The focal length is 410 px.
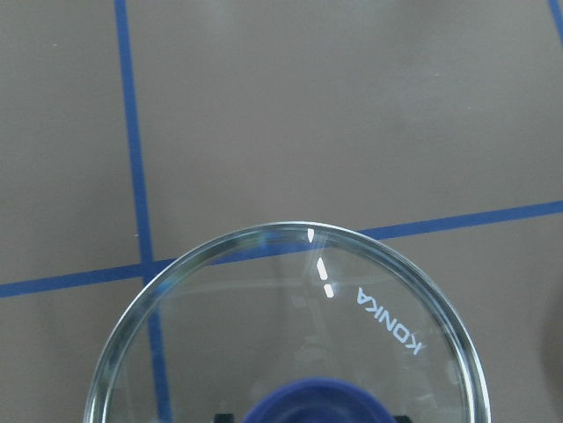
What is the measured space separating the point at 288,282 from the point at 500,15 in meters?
0.313

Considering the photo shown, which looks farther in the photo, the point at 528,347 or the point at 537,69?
the point at 537,69

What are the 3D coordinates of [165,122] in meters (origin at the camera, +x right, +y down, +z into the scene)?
(-0.097, -0.077, 0.344)

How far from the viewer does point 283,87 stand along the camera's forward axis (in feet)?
1.160

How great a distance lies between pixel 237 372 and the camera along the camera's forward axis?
0.304 m

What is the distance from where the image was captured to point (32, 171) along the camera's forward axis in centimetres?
33.2

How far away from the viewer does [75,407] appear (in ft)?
0.991

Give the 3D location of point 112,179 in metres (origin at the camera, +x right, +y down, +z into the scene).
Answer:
(-0.138, -0.028, 0.334)

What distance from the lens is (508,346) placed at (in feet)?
1.057

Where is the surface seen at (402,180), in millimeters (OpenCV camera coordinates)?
(102, -28, 343)

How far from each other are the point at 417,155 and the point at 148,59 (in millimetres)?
246

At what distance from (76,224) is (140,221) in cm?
5.0

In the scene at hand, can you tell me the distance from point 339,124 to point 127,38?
7.86 inches

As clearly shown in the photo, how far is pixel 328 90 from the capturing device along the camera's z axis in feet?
1.163

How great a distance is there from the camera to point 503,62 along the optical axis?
36.6 cm

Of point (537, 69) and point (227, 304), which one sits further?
point (537, 69)

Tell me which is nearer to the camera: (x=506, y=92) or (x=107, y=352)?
(x=107, y=352)

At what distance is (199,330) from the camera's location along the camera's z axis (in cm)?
31.0

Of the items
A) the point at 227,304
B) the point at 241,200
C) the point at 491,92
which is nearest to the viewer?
the point at 227,304

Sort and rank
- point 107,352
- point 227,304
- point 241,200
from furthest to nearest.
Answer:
point 241,200 → point 227,304 → point 107,352

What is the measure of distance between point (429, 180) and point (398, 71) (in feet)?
0.330

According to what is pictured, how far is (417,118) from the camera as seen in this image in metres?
0.353

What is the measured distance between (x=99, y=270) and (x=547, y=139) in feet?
1.284
